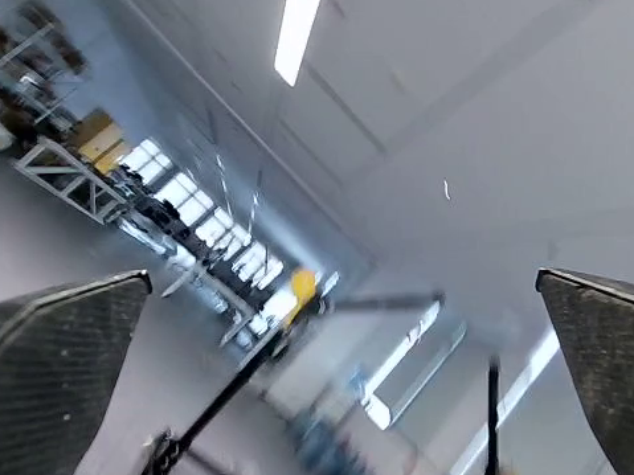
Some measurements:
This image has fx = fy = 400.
Q: What's the distance between the spot at pixel (x=547, y=291) and the spot at pixel (x=593, y=310) (centimetres)? Digits only.
A: 1.9
Q: ok so the spot at pixel (x=616, y=430) and the spot at pixel (x=547, y=291), which one is further away from the camera in this shot
A: spot at pixel (x=547, y=291)
Q: More than 3.2 cm between the camera and the spot at pixel (x=84, y=450)? (Y/N)
A: Y
Q: Estimate how far from the lens the spot at pixel (x=621, y=438) is. I need it in centimetres. Digits only.
A: 6.6
